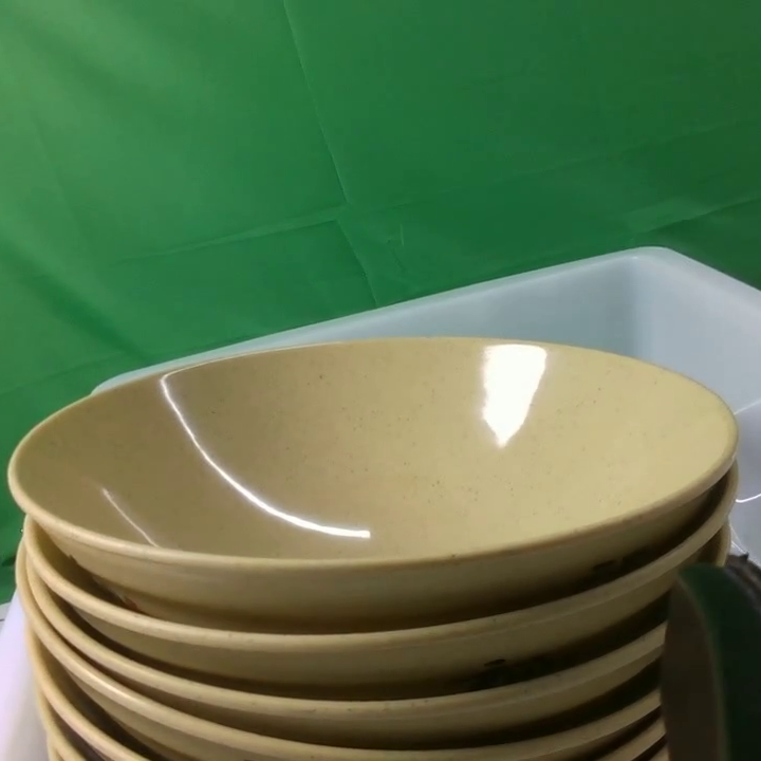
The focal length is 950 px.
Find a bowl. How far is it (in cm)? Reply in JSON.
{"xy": [388, 482], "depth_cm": 36.7}
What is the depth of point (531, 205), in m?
0.64
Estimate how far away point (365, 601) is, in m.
0.20
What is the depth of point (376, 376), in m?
0.39
